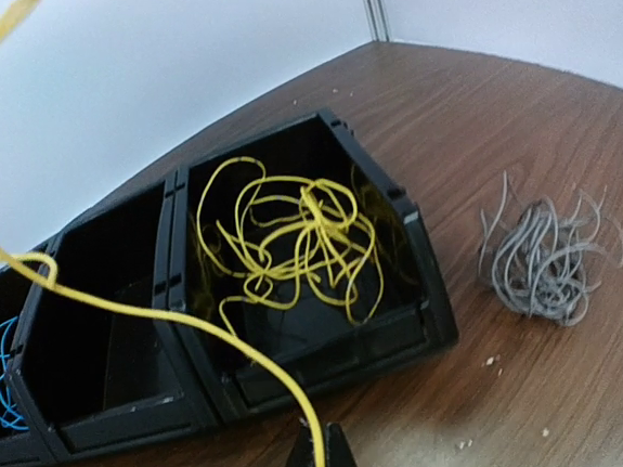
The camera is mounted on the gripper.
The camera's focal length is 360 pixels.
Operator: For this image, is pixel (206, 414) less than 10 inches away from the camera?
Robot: Yes.
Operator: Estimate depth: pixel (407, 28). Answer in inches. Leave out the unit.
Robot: 24.5
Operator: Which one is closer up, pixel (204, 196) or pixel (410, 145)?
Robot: pixel (204, 196)
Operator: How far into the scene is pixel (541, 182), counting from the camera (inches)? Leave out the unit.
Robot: 9.9
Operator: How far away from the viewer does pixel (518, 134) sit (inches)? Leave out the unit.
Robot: 12.0
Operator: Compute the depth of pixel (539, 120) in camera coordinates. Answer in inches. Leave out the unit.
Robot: 12.4
